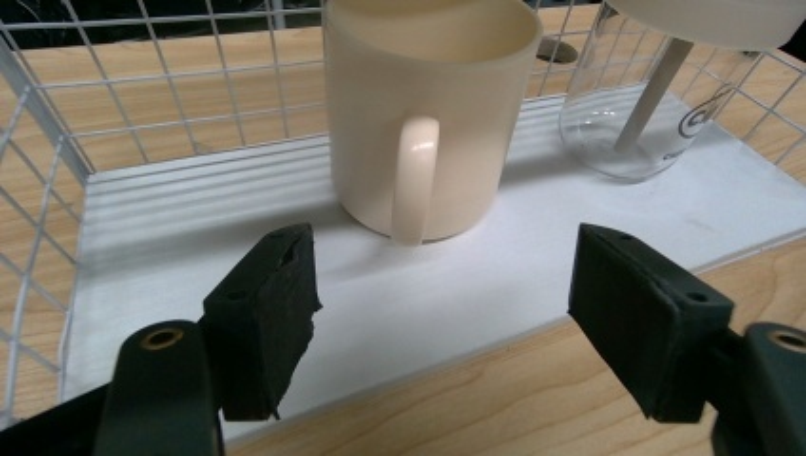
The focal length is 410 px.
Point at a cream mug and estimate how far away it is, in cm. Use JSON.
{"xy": [428, 114], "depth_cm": 14.0}
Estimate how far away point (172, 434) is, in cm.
4.8
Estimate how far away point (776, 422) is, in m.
0.050
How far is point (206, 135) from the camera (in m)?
0.256
